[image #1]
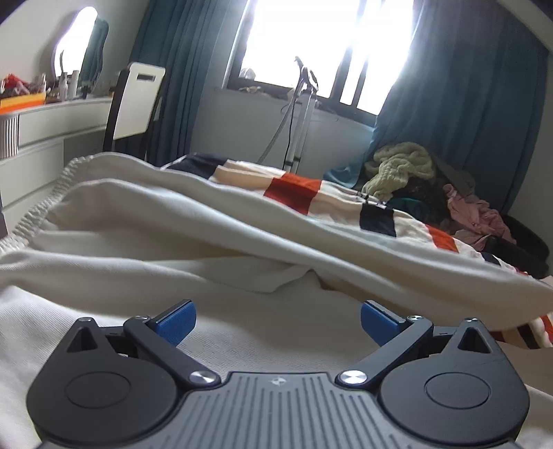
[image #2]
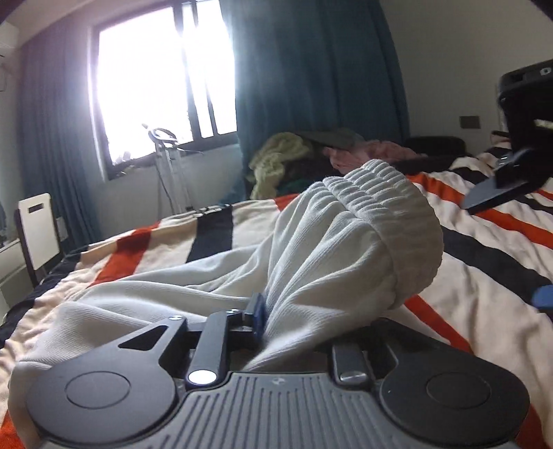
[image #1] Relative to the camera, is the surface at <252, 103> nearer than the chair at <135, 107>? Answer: no
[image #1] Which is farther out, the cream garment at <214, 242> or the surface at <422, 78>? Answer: the surface at <422, 78>
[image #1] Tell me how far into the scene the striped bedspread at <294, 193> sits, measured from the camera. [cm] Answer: 51.3 centimetres
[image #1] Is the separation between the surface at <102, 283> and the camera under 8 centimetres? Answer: no
